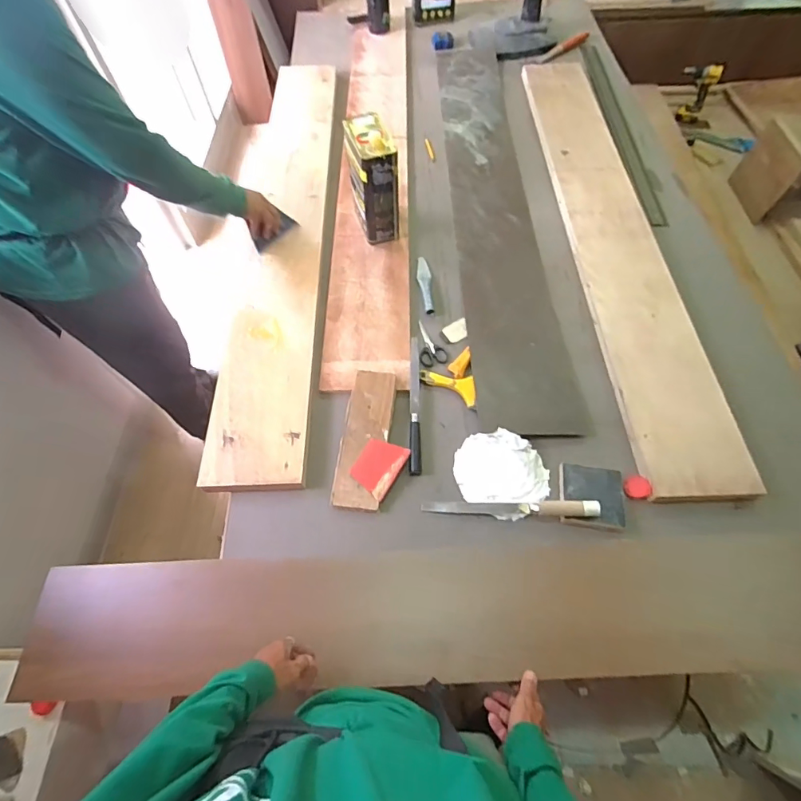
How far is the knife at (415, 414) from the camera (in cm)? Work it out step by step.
Opposite edges: (415, 336), (415, 476)
True size across the view ≈ 30.5 cm
Apparent size = 476 - 336 = 140 px
Focal length ≈ 450 px
Distance = focal length * true size / apparent size = 450 * 30.5 / 140 = 98.0 cm
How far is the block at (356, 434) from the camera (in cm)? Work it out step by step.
Opposite edges: (374, 372), (353, 510)
True size across the view ≈ 29.0 cm
Apparent size = sqrt((374 - 353)^2 + (510 - 372)^2) = 140 px
Distance = focal length * true size / apparent size = 450 * 29.0 / 140 = 93.2 cm
